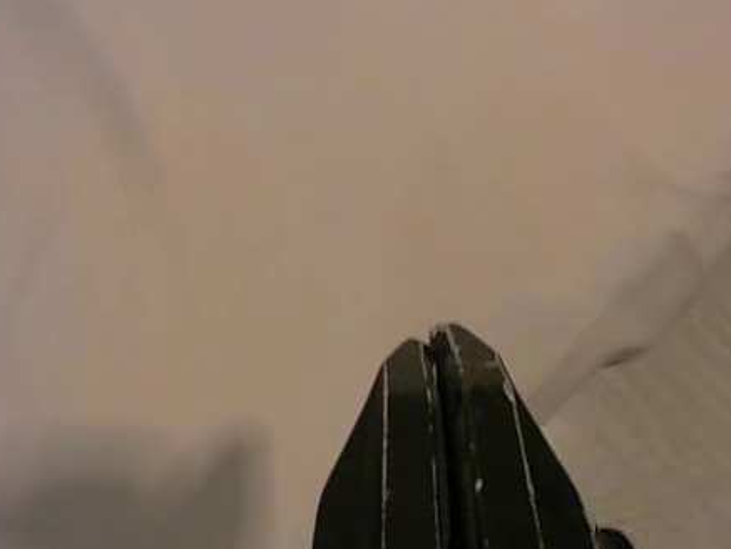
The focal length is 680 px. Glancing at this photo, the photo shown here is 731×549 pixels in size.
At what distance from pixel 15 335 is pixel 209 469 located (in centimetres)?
7.8

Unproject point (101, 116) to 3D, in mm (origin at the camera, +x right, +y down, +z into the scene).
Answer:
(-100, -60, 260)

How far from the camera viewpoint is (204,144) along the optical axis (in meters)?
0.257

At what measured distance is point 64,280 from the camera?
0.769 ft

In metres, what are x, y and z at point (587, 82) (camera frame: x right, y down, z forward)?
(0.093, -0.080, 0.283)

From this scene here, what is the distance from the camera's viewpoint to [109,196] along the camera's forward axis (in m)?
0.248

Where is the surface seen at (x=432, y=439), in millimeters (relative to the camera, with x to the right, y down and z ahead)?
(8, 19, 79)

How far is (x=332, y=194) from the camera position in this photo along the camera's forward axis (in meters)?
0.252

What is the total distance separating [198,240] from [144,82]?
7.0 centimetres

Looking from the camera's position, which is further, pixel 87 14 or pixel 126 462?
pixel 87 14

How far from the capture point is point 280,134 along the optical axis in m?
0.260

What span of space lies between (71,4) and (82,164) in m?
0.071

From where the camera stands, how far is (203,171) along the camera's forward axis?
25.3 cm

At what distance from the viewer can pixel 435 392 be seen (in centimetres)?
8.8

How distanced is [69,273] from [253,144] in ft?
0.262

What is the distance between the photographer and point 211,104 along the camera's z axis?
0.861 ft

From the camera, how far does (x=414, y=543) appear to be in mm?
68

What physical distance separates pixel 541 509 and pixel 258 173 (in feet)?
0.665

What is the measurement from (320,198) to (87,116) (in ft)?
0.308
